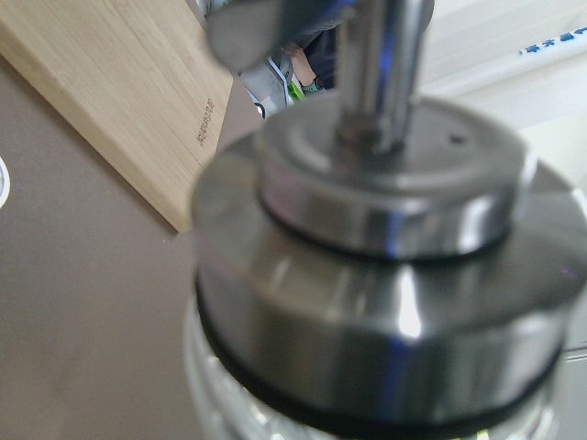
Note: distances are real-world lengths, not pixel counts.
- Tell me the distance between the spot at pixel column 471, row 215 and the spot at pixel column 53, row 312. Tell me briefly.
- Approximately 21.3 centimeters.
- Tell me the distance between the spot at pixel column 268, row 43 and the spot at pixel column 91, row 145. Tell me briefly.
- Approximately 20.3 centimeters.
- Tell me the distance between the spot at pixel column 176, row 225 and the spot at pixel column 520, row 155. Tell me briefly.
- Approximately 25.5 centimeters.
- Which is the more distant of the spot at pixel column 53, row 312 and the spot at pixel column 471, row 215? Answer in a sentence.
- That would be the spot at pixel column 53, row 312.
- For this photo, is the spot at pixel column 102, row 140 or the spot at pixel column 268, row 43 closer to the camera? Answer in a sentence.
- It looks like the spot at pixel column 268, row 43 is nearer.
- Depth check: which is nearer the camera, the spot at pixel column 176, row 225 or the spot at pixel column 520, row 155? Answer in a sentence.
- It looks like the spot at pixel column 520, row 155 is nearer.
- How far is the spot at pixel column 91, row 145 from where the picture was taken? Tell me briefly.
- Approximately 28.4 centimeters.
